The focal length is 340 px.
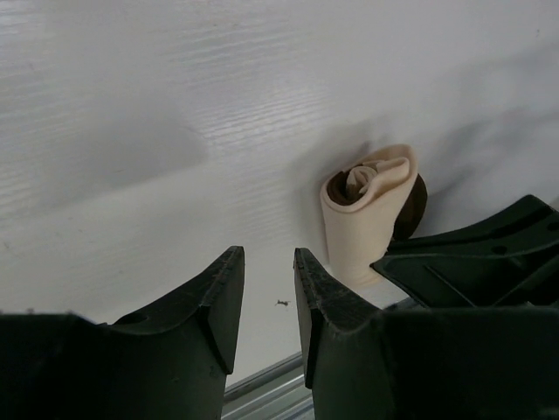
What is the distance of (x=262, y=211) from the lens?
22.9 cm

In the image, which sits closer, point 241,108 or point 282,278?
point 241,108

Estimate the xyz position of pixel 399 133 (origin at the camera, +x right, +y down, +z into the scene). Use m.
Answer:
(0.087, -0.060, 0.252)

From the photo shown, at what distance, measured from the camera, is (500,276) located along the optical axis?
0.751ft

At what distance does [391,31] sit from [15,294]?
0.866 ft

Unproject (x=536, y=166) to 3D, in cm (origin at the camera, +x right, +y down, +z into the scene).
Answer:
(27.3, -5.2, 36.1)

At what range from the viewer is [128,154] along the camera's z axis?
17.5 cm

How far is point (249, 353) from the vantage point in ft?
0.953

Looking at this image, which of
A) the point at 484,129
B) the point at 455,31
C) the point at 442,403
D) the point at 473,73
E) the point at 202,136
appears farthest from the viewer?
the point at 484,129

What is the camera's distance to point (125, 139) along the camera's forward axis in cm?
17.1

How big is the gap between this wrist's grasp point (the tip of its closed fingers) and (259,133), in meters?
0.084

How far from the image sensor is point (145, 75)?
16.2 cm

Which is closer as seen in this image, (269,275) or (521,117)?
(269,275)

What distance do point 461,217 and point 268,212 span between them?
21.8 cm

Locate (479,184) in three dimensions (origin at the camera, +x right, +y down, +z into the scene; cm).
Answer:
(19.0, -3.0, 32.7)

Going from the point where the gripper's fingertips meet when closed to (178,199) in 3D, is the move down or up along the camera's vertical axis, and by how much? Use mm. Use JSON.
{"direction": "up", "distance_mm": 25}

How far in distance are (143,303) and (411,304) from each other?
0.915ft

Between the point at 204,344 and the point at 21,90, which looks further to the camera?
the point at 21,90

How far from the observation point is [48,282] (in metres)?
0.186

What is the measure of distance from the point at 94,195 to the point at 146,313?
124 millimetres

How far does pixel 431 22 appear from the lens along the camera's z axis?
0.720ft

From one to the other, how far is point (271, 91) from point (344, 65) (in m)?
0.050

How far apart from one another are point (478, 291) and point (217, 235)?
0.602 feet

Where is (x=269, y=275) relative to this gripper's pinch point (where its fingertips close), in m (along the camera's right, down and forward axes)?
(-0.004, 0.029, 0.109)

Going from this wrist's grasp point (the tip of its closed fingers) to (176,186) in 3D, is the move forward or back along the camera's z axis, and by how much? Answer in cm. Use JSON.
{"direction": "forward", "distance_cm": 4.5}

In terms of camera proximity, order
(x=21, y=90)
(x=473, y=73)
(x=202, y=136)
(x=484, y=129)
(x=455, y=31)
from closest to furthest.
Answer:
(x=21, y=90) < (x=202, y=136) < (x=455, y=31) < (x=473, y=73) < (x=484, y=129)

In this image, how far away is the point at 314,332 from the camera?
5.9 centimetres
